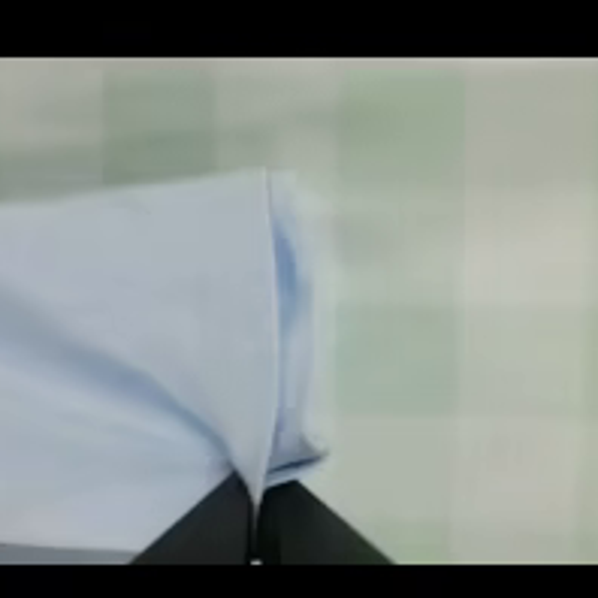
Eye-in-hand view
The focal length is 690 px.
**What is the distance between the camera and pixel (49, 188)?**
239 millimeters

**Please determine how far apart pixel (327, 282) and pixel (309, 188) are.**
31 millimeters

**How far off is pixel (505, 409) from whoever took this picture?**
233 millimeters

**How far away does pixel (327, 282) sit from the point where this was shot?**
235 millimeters

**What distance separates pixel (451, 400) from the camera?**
234 millimeters

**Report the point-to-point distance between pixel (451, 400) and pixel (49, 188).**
156 millimeters

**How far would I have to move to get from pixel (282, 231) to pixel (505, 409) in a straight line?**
95 millimeters

